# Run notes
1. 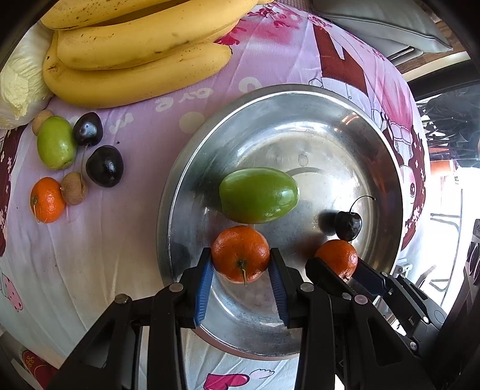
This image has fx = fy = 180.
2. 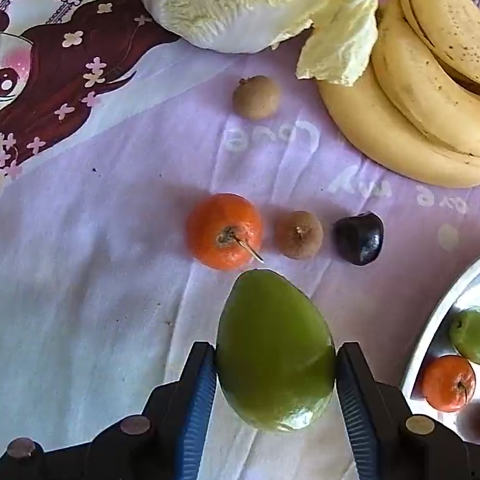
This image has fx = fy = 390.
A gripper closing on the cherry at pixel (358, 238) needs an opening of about 1 inch.
